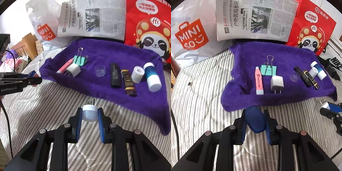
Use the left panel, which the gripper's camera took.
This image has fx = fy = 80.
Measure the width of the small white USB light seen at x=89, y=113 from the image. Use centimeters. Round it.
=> The small white USB light seen at x=89, y=113 measures 2 cm across.
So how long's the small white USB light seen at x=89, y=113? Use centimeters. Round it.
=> Physically, the small white USB light seen at x=89, y=113 is about 4 cm in length.
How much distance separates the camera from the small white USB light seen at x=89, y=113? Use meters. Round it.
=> Looking through the camera, the small white USB light seen at x=89, y=113 is about 0.11 m away.
